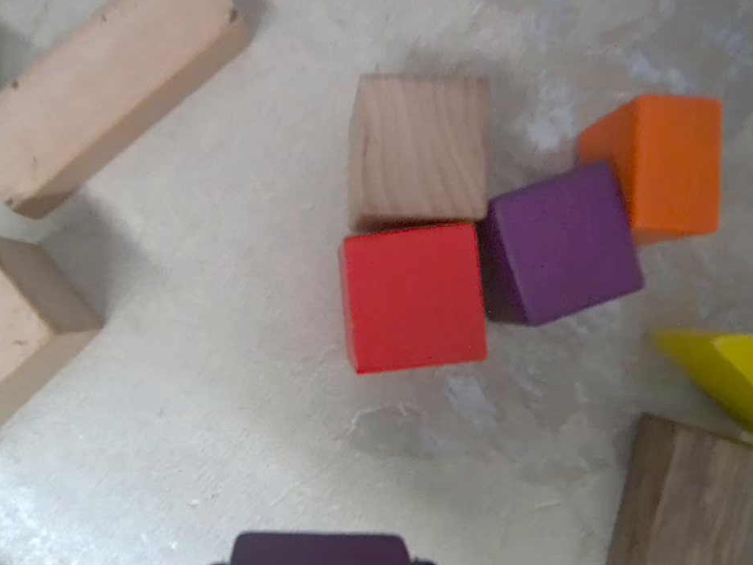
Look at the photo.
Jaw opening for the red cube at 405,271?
3.2 cm
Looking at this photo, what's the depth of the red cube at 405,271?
12.4 cm
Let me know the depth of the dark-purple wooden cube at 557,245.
12.6 cm
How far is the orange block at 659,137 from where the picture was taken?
12.6 cm
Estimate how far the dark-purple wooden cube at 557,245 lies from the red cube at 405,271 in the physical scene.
3.6 cm
